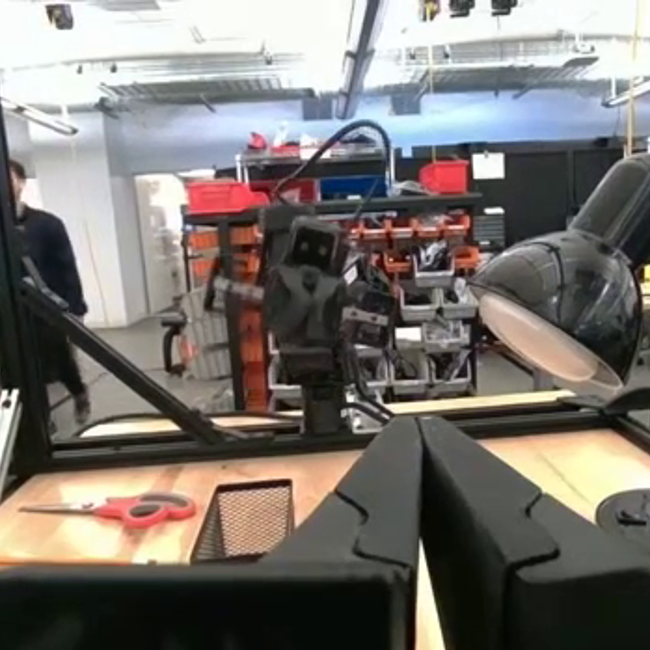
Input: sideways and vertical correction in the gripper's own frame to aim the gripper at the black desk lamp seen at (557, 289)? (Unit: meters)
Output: Move the gripper 0.122 meters to the right and 0.055 meters down.
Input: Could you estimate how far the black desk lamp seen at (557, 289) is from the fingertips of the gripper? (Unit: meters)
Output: Looks like 0.316 meters.
